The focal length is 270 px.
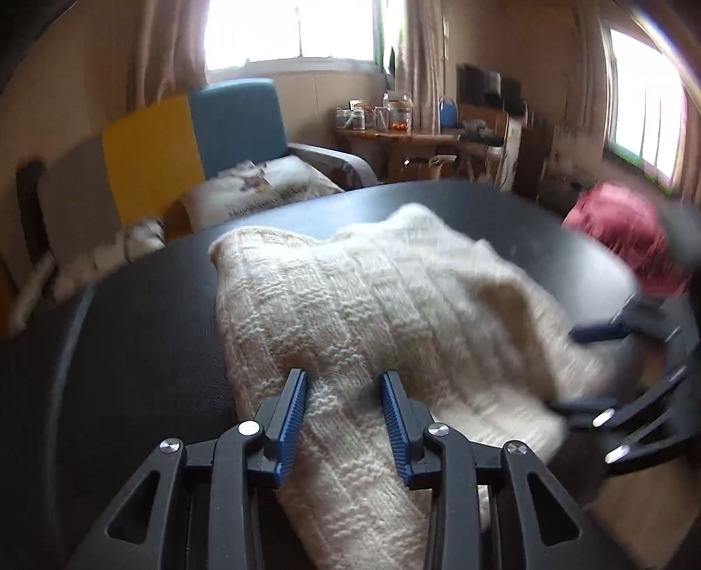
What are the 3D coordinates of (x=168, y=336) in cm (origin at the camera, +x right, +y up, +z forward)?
(-17.6, -3.1, 22.7)

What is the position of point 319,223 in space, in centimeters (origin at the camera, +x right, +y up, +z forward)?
(-3.8, 11.7, 37.8)

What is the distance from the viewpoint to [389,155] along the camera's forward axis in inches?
42.93

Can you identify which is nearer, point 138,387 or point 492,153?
point 138,387

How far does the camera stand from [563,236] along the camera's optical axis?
0.372 meters

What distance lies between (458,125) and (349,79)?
32.10 inches

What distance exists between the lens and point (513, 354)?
13.6 centimetres

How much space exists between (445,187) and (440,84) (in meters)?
1.450

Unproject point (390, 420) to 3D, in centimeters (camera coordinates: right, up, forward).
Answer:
(1.6, -4.2, 9.0)

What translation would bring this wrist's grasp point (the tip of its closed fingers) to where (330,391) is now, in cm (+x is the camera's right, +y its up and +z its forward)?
(-0.6, -0.3, -1.8)

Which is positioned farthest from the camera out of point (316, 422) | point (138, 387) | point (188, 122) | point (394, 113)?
point (394, 113)

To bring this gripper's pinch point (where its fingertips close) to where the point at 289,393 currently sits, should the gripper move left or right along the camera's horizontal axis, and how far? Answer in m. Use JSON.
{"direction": "left", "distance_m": 0.020}

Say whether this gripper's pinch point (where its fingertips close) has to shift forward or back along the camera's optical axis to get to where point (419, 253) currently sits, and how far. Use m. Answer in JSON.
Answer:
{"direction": "forward", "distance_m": 0.040}

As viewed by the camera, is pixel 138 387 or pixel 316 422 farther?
pixel 138 387

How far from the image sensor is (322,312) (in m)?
0.133

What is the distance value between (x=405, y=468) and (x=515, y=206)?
0.583 meters

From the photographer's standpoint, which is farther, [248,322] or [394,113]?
[394,113]

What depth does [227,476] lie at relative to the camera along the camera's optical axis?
0.176ft

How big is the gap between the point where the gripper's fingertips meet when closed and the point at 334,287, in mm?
46

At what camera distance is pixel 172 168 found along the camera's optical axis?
0.762 m

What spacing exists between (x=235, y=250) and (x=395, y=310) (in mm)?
125

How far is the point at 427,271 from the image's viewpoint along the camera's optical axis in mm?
154

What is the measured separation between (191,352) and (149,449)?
0.097 m

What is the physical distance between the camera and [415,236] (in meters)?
0.193

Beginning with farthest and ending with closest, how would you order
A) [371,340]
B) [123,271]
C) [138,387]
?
[123,271]
[138,387]
[371,340]

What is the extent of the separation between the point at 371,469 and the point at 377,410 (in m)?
0.027

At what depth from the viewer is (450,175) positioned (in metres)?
1.304
